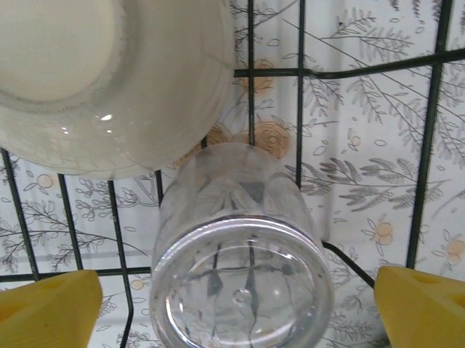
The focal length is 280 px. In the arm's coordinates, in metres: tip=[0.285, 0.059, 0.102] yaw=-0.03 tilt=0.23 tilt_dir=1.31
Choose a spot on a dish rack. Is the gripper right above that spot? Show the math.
Dish rack: pixel (267, 72)
Going straight down, the gripper lands at: (237, 276)
Error right in the image ≈ 0.024 m
Error up in the image ≈ 0.077 m
Image right, in the arm's axes = (cos(yaw), sin(yaw)) = (cos(-0.03), sin(-0.03)) = (1.000, -0.030)
Image up, in the arm's axes = (-sin(yaw), cos(yaw)) = (0.030, 1.000)
Move = error right · image right + error up · image up = 0.024 · (1.000, -0.030) + 0.077 · (0.030, 1.000) = (0.026, 0.076) m
Goal = tip + move = (0.285, 0.059) + (0.026, 0.076) = (0.311, 0.135) m
Distance to move = √(0.026² + 0.076²) = 0.080 m
Lined up (within 0.02 m)? 0.080 ≥ 0.02, so no
